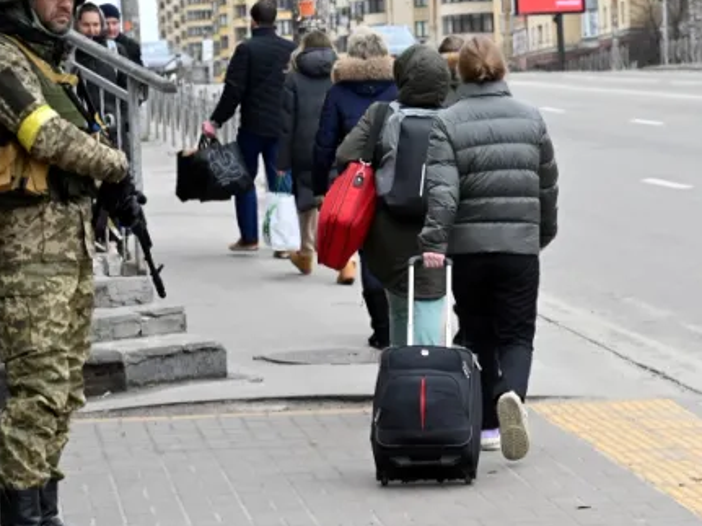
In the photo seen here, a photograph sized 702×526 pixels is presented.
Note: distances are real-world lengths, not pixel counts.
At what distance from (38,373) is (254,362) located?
14.9ft

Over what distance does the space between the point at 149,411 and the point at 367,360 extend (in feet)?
5.93

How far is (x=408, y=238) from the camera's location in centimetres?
907

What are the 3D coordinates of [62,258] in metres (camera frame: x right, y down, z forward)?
(-0.89, -0.02, 6.41)

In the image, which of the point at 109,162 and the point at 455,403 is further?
the point at 455,403

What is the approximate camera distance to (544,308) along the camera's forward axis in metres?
13.7

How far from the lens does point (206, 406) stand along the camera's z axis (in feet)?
31.4

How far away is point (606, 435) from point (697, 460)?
0.65 meters

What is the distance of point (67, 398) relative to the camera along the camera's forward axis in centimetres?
648

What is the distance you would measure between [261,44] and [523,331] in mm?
7694

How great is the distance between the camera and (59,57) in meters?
6.52

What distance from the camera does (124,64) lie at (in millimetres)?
9868

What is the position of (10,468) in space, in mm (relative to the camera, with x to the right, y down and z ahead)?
(-1044, 629, 6371)

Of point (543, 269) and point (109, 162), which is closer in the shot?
point (109, 162)

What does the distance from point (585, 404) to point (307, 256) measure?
5.56 meters

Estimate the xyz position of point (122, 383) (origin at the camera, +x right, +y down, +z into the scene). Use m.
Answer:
(-1.07, 0.57, 9.80)

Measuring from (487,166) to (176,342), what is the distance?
2471mm

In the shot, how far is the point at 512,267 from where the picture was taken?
27.0 ft

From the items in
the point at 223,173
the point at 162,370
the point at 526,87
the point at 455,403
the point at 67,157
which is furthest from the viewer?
the point at 526,87

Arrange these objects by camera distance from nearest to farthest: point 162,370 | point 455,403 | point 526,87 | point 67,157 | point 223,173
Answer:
point 67,157 < point 455,403 < point 162,370 < point 223,173 < point 526,87

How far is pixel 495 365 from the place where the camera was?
27.9ft

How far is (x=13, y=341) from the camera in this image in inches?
251
